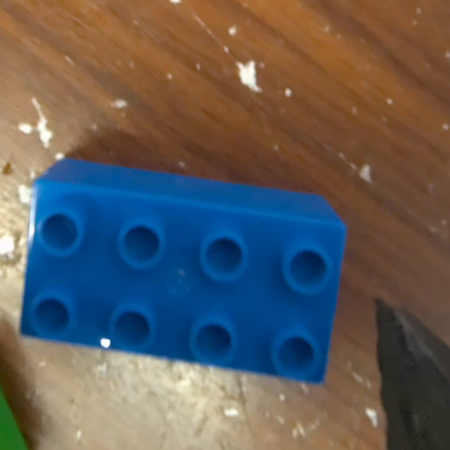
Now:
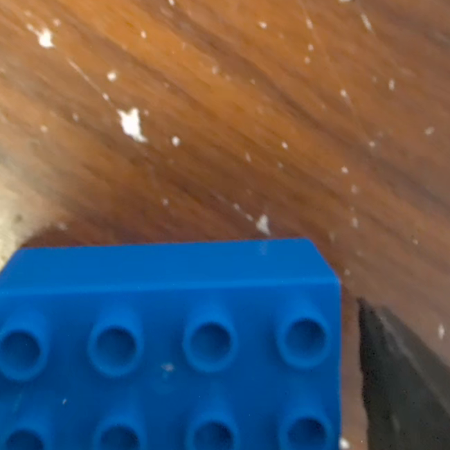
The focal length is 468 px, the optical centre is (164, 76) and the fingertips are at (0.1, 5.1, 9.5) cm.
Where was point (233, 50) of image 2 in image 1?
[345, 11]
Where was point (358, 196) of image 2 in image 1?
out of view
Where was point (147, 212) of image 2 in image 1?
[259, 155]
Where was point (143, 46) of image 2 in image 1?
[262, 4]
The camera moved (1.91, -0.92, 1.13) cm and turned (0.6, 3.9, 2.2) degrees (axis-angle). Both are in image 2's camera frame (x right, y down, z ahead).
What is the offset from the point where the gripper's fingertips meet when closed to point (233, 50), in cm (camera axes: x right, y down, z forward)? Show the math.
In image 1: (345, 11)
Lens distortion: small
Without the rotation = (345, 11) rotated by (-0.6, -3.9, -2.2) degrees = (307, 11)
Shift in x = 307 - 233 = 74 px
Pixels from centre = 307 - 164 = 143 px
Depth = (focal length × move right - pixels from centre × move ahead) / shift = (468 × 1.91 - 143 × 1.13) / 74 = (893.88 - 161.59) / 74 = 732.29 / 74 = 9.9 cm
Right of the camera = (x - centre x) × depth / focal length = (233 - 164) × 9.9 / 468 = 1.5 cm
Down from the camera = (y - centre y) × depth / focal length = (50 - 76) × 9.9 / 468 = -0.6 cm
From the fingertips = (right, down, depth) - fingertips = (1.5, -0.6, 9.9) - (0.1, 5.1, 9.5) = (1.4, -5.7, 0.4) cm
Between the fingers? no
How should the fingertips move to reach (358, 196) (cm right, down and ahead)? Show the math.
In image 1: out of view, so can't triangulate
Depth ≈ 10.1 cm
Right of the camera ≈ 4.2 cm
Down from the camera ≈ 2.4 cm
From the fingertips = (right, down, depth) - fingertips = (4.2, 2.4, 10.1) - (0.1, 5.1, 9.5) = (4.1, -2.7, 0.6) cm
Between the fingers? no
